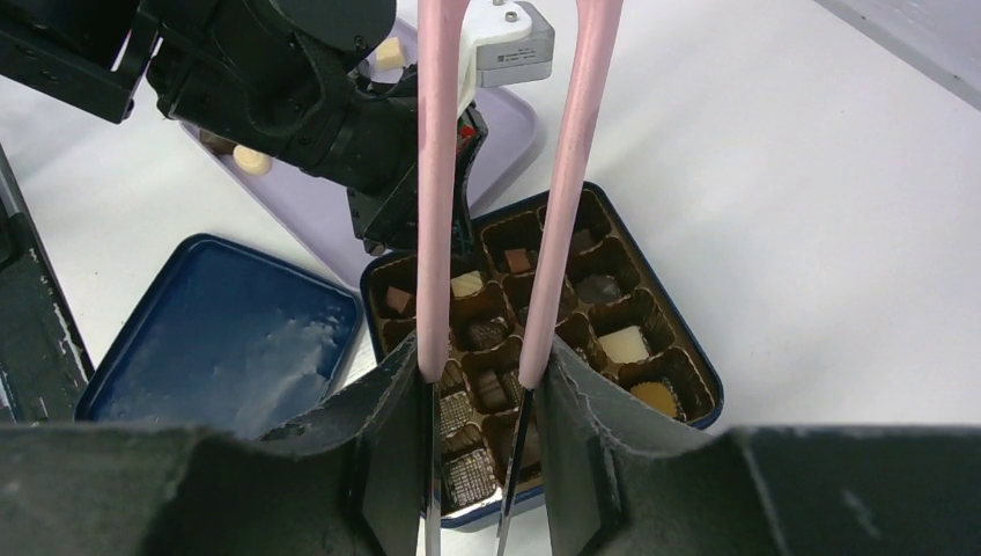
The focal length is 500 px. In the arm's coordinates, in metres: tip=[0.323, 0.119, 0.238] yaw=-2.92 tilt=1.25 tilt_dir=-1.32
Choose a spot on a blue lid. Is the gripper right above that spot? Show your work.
Blue lid: pixel (229, 350)
Spot straight below the gripper: (482, 336)
Gap right in the picture ≈ -0.232 m
Gap up in the picture ≈ 0.053 m (as if seen from straight overhead; perspective puts the point's pixel below the landing spot)
Picture right, in the arm's axes = (cos(yaw), sin(yaw)) = (cos(-2.92), sin(-2.92)) = (-0.976, -0.220)
Picture up, in the arm's axes = (-sin(yaw), cos(yaw)) = (0.220, -0.976)
Move = gap right × picture right + gap up × picture up = -0.232 × (-0.976, -0.220) + 0.053 × (0.220, -0.976) = (0.238, -0.001) m
Target = tip + move = (0.323, 0.119) + (0.238, -0.001) = (0.561, 0.118) m
Distance to move = √(0.238² + (-0.001)²) = 0.238 m
Lined up (within 0.02 m)? 0.238 ≥ 0.02, so no
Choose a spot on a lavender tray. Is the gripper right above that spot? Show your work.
Lavender tray: pixel (304, 199)
Spot straight below the gripper: (482, 336)
Gap right in the picture ≈ -0.183 m
Gap up in the picture ≈ 0.187 m
Picture right, in the arm's axes = (cos(yaw), sin(yaw)) = (cos(-2.92), sin(-2.92)) = (-0.976, -0.220)
Picture up, in the arm's axes = (-sin(yaw), cos(yaw)) = (0.220, -0.976)
Move = gap right × picture right + gap up × picture up = -0.183 × (-0.976, -0.220) + 0.187 × (0.220, -0.976) = (0.220, -0.142) m
Target = tip + move = (0.323, 0.119) + (0.220, -0.142) = (0.543, -0.023) m
Distance to move = √(0.220² + (-0.142)²) = 0.262 m
Lined up (within 0.02 m)? 0.262 ≥ 0.02, so no
